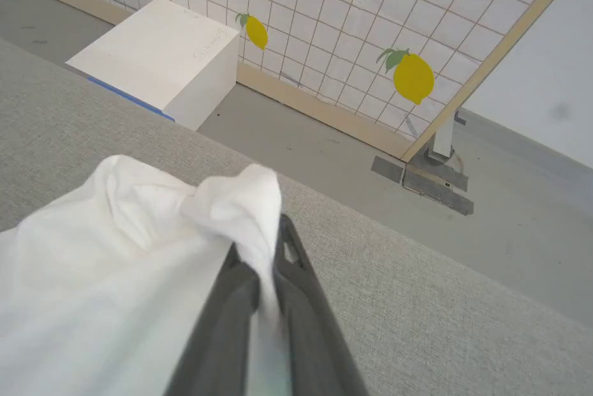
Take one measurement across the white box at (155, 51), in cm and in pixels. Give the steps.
Actual size ≈ 28.9 cm
Edges: (111, 29), (231, 88)
Size in pixels = √((231 − 111)² + (88 − 29)²) = 134 px
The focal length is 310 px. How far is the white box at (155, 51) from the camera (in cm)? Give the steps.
Distance from the camera = focal length × actual size ÷ size in pixels = 310 × 28.9 ÷ 134 = 66.9 cm
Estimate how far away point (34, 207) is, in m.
0.203
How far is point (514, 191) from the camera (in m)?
0.780
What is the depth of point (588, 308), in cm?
64.6
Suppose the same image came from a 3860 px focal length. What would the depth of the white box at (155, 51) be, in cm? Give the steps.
Distance from the camera = focal length × actual size ÷ size in pixels = 3860 × 28.9 ÷ 134 = 832.5 cm
